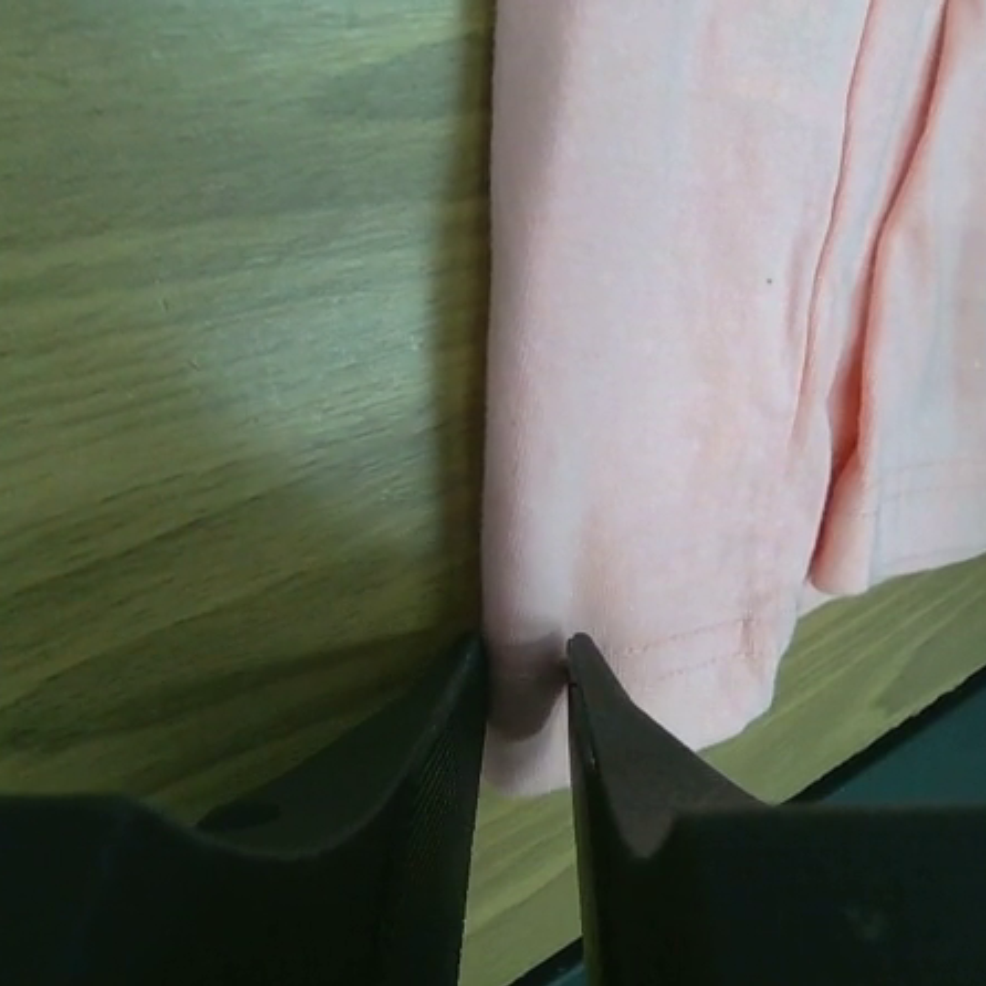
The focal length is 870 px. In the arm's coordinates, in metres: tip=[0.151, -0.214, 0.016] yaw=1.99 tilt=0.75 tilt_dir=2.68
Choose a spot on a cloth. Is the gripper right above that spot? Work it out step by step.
Cloth: at (843, 264)
Where the gripper would land: (519, 650)
Error right in the image ≈ 0.078 m
Error up in the image ≈ 0.059 m
Image right, in the arm's axes = (cos(yaw), sin(yaw)) = (cos(1.99), sin(1.99)) = (-0.407, 0.913)
Image up, in the arm's axes = (-sin(yaw), cos(yaw)) = (-0.913, -0.407)
Move = error right · image right + error up · image up = 0.078 · (-0.407, 0.913) + 0.059 · (-0.913, -0.407) = (-0.086, 0.047) m
Target = tip + move = (0.151, -0.214) + (-0.086, 0.047) = (0.065, -0.167) m
Distance to move = √((-0.086)² + 0.047²) = 0.098 m
Lined up (within 0.02 m)? 0.098 ≥ 0.02, so no
